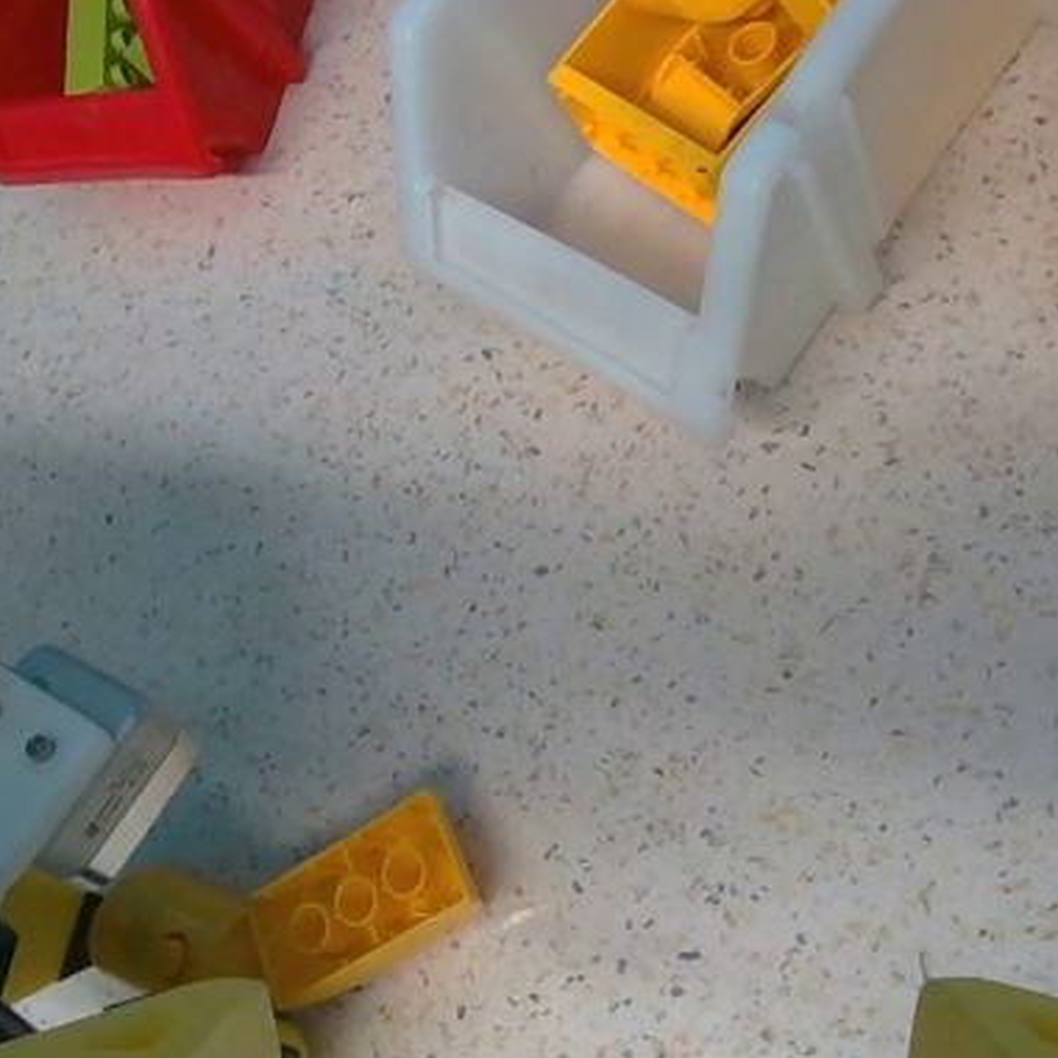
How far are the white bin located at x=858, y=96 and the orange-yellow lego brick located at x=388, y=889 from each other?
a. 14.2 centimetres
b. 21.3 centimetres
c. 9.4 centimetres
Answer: b. 21.3 centimetres
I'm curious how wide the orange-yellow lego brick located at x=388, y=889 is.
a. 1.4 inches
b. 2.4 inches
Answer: a. 1.4 inches
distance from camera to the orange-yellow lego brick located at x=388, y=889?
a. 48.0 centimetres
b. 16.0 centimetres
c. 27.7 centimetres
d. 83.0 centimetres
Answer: c. 27.7 centimetres
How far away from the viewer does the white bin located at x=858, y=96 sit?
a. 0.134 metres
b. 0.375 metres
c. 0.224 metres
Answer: c. 0.224 metres
